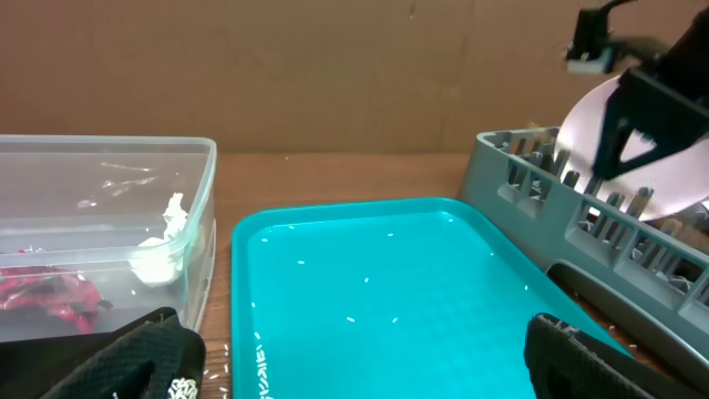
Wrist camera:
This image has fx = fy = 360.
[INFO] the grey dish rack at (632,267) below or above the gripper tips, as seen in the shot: Above.
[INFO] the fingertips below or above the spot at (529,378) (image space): Above.
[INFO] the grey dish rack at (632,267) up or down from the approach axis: Down.
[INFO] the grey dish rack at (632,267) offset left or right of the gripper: Right: 24.6 cm.
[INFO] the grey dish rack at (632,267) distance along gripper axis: 18.8 cm.
